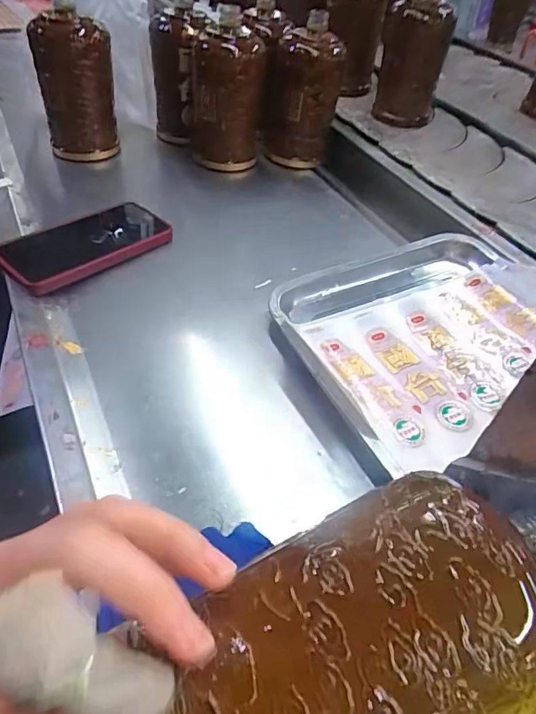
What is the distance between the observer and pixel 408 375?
16.54 inches

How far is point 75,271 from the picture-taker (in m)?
0.466

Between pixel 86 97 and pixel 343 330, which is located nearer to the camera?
pixel 343 330

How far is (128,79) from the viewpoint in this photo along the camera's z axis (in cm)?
64.8

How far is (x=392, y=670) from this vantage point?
0.150 metres

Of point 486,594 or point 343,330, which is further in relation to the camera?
point 343,330

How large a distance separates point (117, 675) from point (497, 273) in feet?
1.635

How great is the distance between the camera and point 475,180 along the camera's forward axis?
2.143 ft

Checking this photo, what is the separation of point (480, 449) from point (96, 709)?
0.201 meters

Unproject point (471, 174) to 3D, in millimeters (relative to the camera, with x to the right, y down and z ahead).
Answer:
(282, -252, 671)

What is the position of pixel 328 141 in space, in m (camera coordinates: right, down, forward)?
(0.086, -0.308, 0.690)

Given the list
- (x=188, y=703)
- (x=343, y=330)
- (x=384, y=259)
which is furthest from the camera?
(x=384, y=259)

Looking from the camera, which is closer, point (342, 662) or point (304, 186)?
point (342, 662)

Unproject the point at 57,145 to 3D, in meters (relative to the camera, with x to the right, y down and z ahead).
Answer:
(-0.288, -0.290, 0.660)

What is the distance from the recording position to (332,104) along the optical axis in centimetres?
67.1

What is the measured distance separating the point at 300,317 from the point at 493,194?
0.360 meters

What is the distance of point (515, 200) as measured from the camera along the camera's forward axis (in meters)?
0.622

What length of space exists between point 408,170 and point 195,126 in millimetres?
298

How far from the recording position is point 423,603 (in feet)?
0.520

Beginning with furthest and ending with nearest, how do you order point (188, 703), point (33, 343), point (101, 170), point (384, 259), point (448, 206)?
point (101, 170) > point (448, 206) > point (384, 259) > point (33, 343) > point (188, 703)

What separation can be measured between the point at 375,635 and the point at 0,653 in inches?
4.27

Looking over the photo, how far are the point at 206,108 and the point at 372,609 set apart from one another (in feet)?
2.135

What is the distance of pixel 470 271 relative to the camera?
52.0 cm
